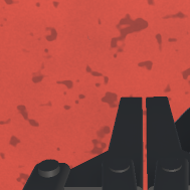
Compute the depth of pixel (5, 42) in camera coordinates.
163 mm

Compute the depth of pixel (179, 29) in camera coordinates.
154 mm

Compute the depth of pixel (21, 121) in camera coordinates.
174 mm

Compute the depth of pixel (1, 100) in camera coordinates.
172 mm

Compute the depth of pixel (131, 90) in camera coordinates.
165 mm

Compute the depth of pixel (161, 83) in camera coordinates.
163 mm

